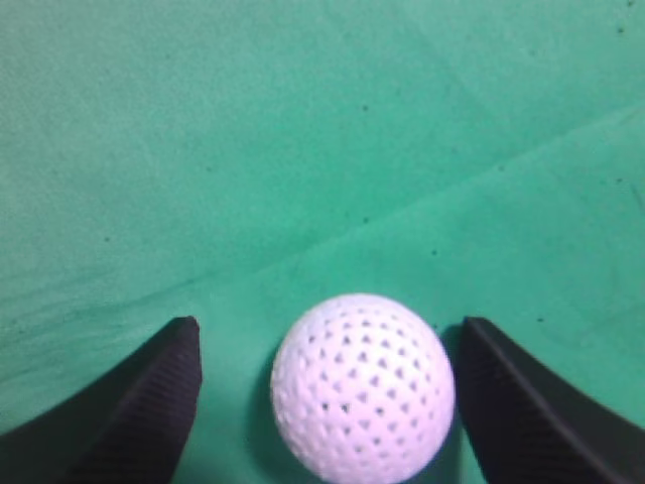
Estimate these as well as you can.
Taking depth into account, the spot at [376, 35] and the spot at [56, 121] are 8.6 cm apart.
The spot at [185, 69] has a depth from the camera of 12.8 cm.
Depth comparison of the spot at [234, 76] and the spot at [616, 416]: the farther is the spot at [234, 76].
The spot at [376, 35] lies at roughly 12.4 cm from the camera.
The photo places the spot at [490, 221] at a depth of 12.9 cm.
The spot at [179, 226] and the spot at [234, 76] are 4.2 cm apart.
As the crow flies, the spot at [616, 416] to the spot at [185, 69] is 11.8 cm.
